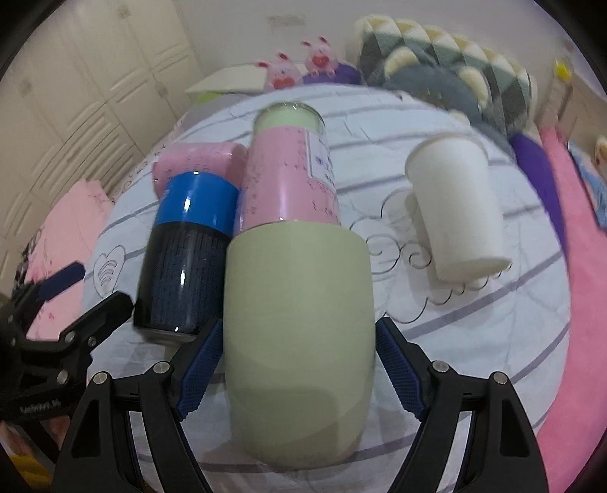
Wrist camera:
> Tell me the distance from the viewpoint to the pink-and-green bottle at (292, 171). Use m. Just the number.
0.127
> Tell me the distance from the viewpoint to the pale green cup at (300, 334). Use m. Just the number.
0.087
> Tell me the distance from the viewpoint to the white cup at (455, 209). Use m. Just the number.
0.113
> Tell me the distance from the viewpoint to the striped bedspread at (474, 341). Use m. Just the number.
0.119
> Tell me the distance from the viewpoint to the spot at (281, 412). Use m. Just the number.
0.081
